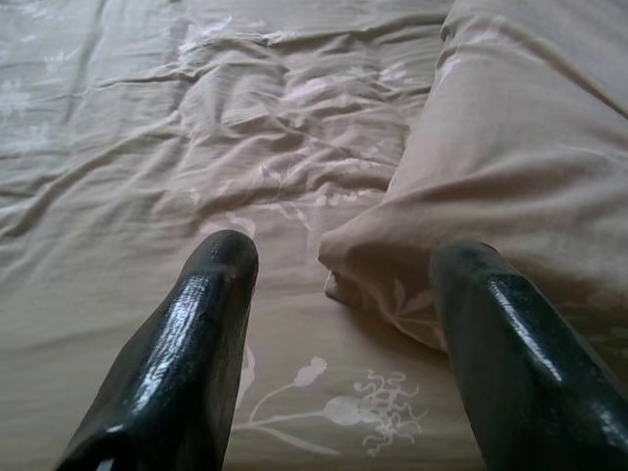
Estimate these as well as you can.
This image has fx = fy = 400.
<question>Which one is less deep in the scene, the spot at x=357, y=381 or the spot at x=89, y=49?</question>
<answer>spot at x=357, y=381</answer>
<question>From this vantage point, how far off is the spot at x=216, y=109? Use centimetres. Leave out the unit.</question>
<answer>52.0</answer>
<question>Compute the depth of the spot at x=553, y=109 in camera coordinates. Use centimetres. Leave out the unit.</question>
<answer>33.7</answer>
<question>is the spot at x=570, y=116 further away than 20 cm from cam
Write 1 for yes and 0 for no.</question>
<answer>1</answer>
